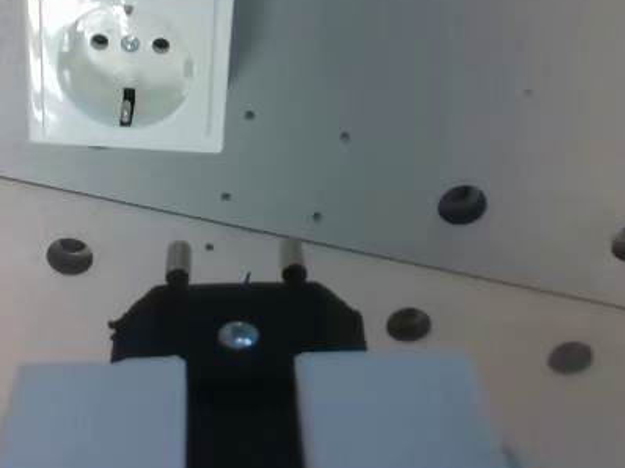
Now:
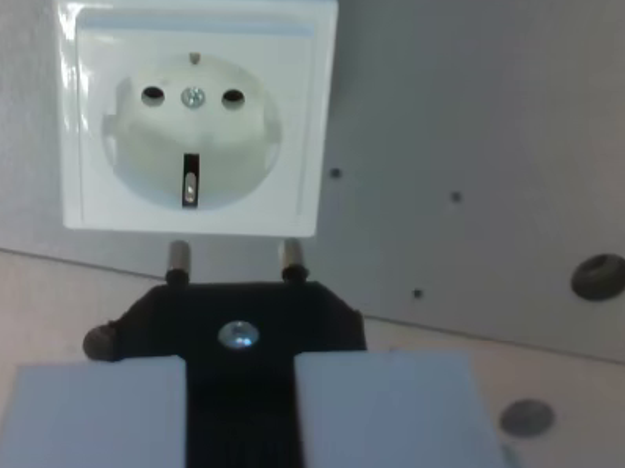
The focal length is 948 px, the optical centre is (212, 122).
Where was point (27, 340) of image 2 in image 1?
[1, 250]
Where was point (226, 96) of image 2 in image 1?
[156, 43]
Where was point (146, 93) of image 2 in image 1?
[94, 39]
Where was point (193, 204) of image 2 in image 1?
[128, 124]
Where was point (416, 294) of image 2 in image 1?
[316, 216]
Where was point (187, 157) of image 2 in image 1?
[126, 91]
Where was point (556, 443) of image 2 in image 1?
[433, 347]
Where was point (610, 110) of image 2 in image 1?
[462, 68]
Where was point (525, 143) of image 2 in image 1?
[397, 93]
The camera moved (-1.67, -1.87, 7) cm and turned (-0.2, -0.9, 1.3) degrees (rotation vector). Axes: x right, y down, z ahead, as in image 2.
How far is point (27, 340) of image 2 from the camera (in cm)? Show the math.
Same point in image 1: (1, 250)
Lens distortion: small
Without the rotation = (1, 250) rotated by (0.2, 0.9, -1.3) degrees = (20, 251)
Parallax in y = 251 − 340 = -89 px
Pixels from centre = 251 − 122 = 129 px
Depth = (focal length × move down − pixels from centre × move ahead) ÷ parallax = (948 × (-1.87) − 129 × 7) ÷ (-89) = (-1772.76 − 903) ÷ (-89) = -2675.76 ÷ (-89) = 30.1 cm
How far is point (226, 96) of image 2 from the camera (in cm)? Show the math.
Same point in image 1: (156, 43)
Lens distortion: small
Without the rotation = (156, 43) rotated by (0.2, 0.9, -1.3) degrees = (169, 41)
Parallax in x = 169 − 226 = -57 px
Pixels from centre = 169 − 212 = -43 px
Depth = (focal length × move right − pixels from centre × move ahead) ÷ parallax = (948 × (-1.67) − (-43) × 7) ÷ (-57) = (-1583.16 − (-301)) ÷ (-57) = -1282.16 ÷ (-57) = 22.5 cm
